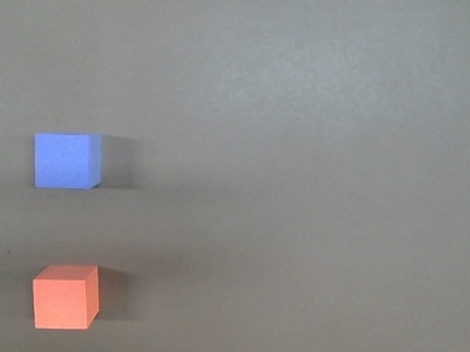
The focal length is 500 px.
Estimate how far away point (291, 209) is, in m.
0.621
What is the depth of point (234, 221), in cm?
62.6
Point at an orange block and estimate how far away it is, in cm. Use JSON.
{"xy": [66, 289], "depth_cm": 58.0}
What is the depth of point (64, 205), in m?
0.627
